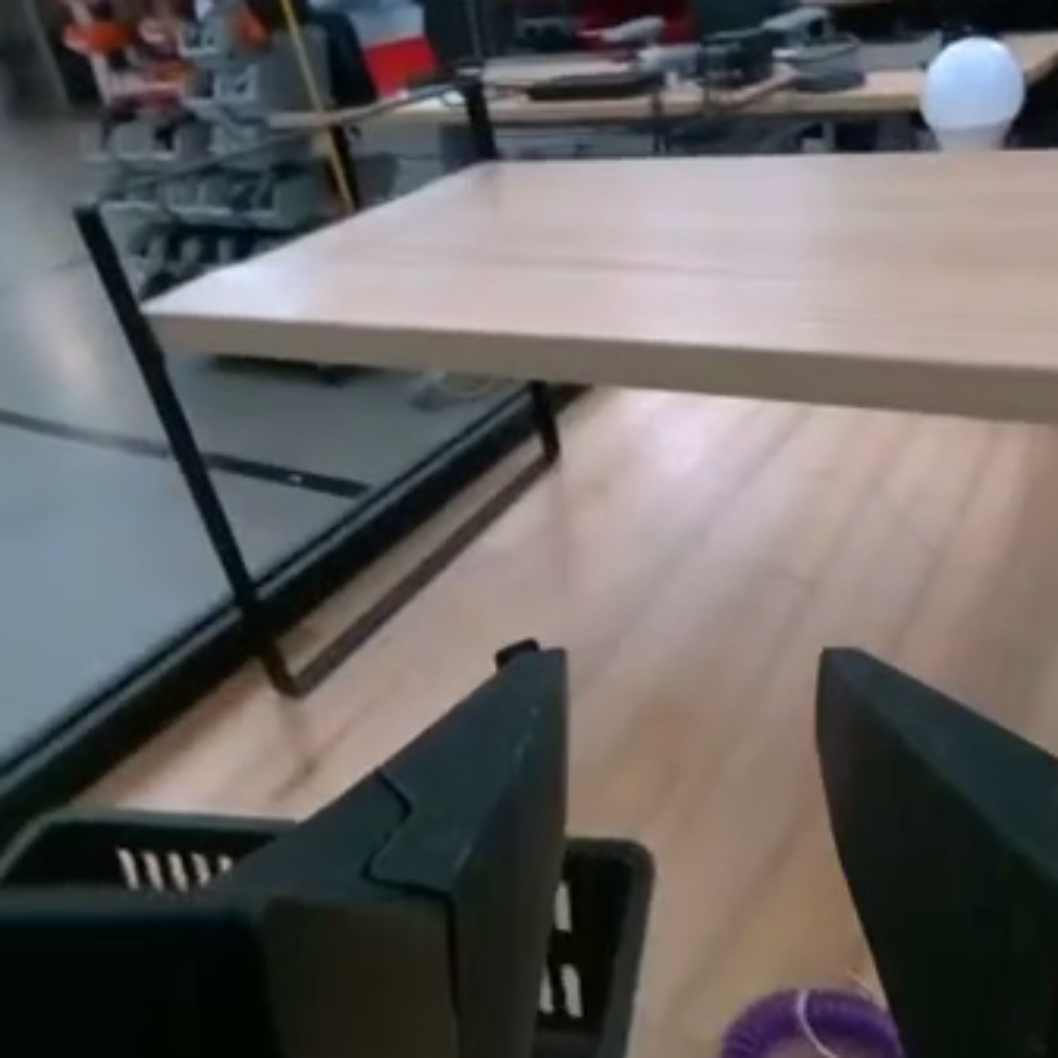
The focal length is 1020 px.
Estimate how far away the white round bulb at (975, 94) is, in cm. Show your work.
Actual size ≈ 5.7 cm
Edges: (924, 94), (1025, 94)
Size in the image = 1025 − 924 = 101 px
Depth = focal length × actual size / size in the image = 1020 × 5.7 / 101 = 57.6 cm
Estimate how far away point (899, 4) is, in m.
3.295
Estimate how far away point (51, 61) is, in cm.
447.9
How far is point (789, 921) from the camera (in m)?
0.266
